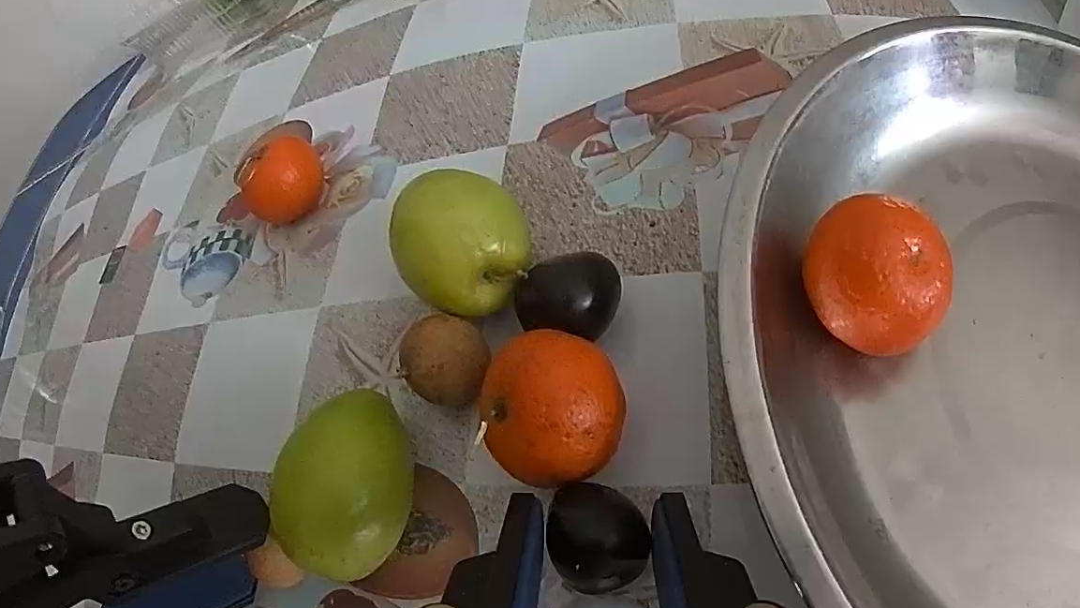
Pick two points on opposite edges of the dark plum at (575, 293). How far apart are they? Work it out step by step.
Actual size ≈ 2.8 cm
Endpoints: (515, 284), (620, 301)
Size in pixels = √((620 − 515)² + (301 − 284)²) = 106 px
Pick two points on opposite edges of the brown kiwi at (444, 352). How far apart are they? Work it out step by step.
Actual size ≈ 2.3 cm
Endpoints: (425, 399), (458, 318)
Size in pixels = √((458 − 425)² + (399 − 318)²) = 87 px
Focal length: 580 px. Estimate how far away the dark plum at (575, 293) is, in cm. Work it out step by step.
Distance = focal length × actual size ÷ size in pixels = 580 × 2.8 ÷ 106 = 15.3 cm
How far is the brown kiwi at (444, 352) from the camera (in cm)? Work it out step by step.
Distance = focal length × actual size ÷ size in pixels = 580 × 2.3 ÷ 87 = 15.3 cm
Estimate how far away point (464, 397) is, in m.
0.15
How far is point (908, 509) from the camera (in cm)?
12.3
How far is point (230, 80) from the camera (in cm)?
28.9
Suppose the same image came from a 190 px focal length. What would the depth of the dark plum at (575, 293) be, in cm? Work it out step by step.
Distance = focal length × actual size ÷ size in pixels = 190 × 2.8 ÷ 106 = 5.0 cm
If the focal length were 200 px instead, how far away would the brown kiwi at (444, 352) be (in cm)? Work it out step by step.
Distance = focal length × actual size ÷ size in pixels = 200 × 2.3 ÷ 87 = 5.3 cm
